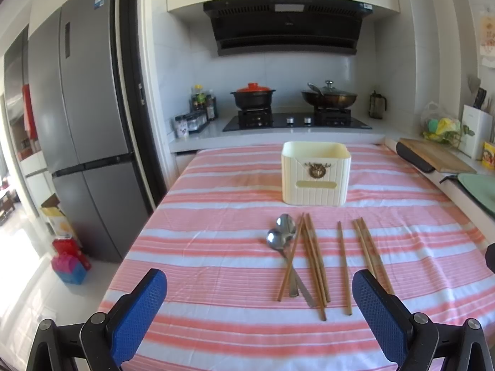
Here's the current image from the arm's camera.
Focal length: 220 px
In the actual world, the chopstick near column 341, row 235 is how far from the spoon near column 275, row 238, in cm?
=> 13.9
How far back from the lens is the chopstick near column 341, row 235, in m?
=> 0.432
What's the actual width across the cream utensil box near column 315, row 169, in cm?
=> 15.9
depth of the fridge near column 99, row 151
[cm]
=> 90.9
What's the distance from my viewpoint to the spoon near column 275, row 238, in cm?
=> 41.8
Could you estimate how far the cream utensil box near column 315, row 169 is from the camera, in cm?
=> 47.6
